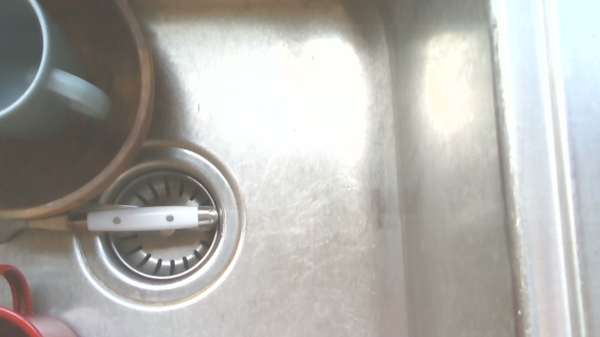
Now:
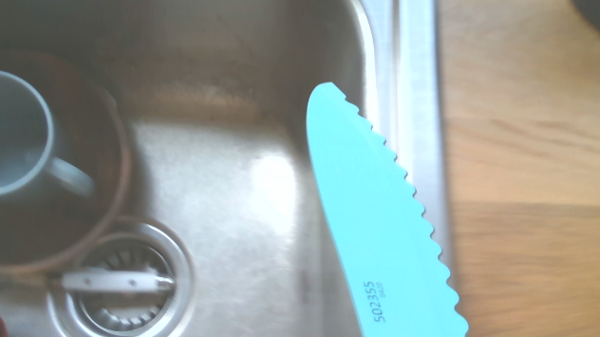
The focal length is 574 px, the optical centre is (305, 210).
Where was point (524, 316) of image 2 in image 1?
out of view
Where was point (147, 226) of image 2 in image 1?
[181, 150]
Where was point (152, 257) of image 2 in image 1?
[191, 188]
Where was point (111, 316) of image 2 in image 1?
[149, 258]
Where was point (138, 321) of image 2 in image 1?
[180, 261]
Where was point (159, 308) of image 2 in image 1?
[204, 246]
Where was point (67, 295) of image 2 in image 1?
[96, 238]
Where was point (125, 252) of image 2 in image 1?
[160, 184]
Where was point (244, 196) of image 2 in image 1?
[293, 105]
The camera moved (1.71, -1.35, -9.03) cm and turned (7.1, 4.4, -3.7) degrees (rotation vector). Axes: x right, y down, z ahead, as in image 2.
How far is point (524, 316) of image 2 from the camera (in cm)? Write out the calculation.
Match in image 1: out of view, so can't triangulate
Depth ≈ 32.3 cm
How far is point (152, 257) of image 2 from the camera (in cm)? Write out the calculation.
Match in image 1: (191, 188)
Lens distortion: small
With the camera's turn undone = (191, 188) rotated by (-7.1, -4.4, 3.7) degrees = (143, 251)
Parallax in x = 143 - 152 = -9 px, too small to triangulate
Depth ≈ 49.1 cm
